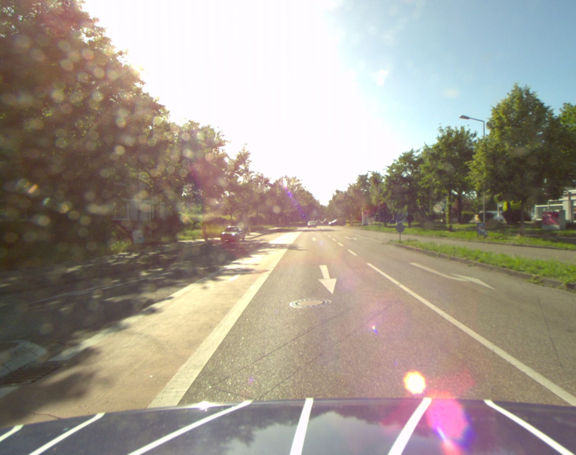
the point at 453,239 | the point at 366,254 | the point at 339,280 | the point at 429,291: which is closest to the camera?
the point at 429,291

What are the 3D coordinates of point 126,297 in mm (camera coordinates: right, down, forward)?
(-3996, 1747, 9018)

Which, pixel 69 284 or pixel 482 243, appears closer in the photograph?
pixel 69 284

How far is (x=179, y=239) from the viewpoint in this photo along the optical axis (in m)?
33.2

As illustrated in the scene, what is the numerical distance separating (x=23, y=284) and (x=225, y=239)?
70.1ft

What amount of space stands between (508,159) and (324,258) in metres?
13.9

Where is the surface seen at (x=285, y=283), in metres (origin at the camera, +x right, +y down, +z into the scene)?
(-0.04, 1.55, 9.71)

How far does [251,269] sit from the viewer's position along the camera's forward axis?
42.9 feet

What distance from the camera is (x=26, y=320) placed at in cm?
719

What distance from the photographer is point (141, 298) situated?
8.79 meters

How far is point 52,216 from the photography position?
20.4m

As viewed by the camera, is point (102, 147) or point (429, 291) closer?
point (429, 291)

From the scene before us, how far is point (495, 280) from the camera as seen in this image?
894 centimetres

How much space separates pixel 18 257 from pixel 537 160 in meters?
25.6

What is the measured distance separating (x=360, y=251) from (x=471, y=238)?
11280 mm

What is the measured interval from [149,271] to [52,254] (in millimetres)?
5306

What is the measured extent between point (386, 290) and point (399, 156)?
4054 centimetres

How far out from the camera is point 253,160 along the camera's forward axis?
40339 millimetres

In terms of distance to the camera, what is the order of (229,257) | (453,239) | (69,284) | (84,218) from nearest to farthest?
(69,284)
(229,257)
(84,218)
(453,239)

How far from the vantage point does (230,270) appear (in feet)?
43.1

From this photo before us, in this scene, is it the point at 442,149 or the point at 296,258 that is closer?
the point at 296,258

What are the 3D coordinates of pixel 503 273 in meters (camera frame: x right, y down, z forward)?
(5.98, 1.28, 9.28)

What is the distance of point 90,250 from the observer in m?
18.9
